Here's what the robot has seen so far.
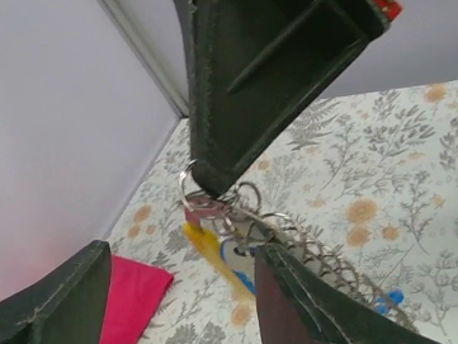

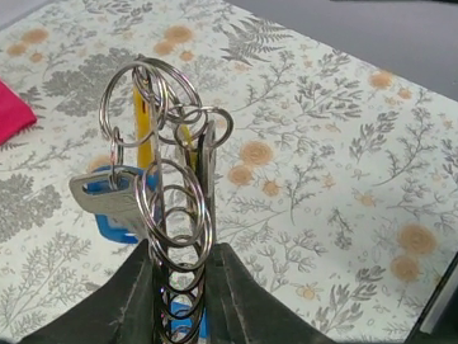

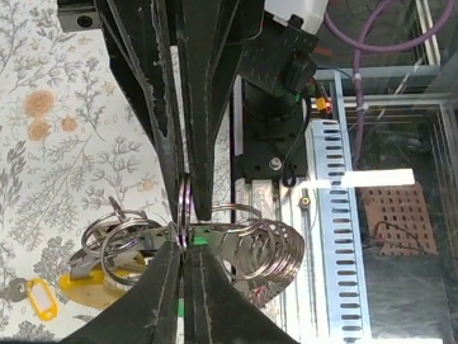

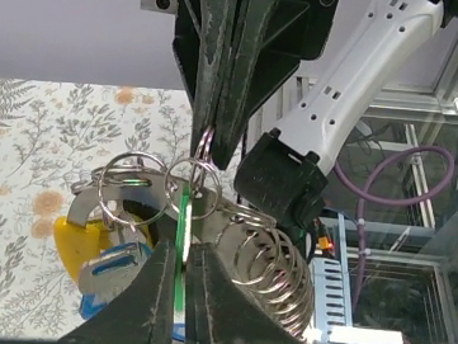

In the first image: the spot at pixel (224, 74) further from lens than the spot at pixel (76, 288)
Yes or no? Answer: yes
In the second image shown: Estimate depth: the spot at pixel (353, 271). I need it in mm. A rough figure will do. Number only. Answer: 503
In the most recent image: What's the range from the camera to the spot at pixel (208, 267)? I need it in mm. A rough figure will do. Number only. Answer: 117
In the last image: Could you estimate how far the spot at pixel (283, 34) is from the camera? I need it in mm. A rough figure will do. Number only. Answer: 194
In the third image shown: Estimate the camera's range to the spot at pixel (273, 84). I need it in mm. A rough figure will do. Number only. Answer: 477
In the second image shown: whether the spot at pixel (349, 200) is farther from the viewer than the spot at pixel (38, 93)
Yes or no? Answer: no
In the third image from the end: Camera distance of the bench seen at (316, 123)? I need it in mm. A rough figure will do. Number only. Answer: 639
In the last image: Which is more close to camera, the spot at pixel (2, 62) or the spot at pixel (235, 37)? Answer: spot at pixel (235, 37)
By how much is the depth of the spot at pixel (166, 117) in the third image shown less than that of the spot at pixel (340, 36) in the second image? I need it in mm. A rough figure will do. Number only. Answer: 651
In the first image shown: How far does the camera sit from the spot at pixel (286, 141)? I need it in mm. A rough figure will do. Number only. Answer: 830
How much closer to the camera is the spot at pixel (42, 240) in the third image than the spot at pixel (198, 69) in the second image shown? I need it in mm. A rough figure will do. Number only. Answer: 170
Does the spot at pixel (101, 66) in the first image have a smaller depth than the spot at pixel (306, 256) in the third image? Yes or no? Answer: no
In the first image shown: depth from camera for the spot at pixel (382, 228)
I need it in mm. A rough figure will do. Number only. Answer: 617
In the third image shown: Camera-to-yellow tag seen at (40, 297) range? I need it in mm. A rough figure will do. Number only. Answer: 504
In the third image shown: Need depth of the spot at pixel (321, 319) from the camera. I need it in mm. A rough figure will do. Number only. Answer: 488
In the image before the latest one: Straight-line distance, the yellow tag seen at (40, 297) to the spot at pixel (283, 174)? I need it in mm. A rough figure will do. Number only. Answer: 295
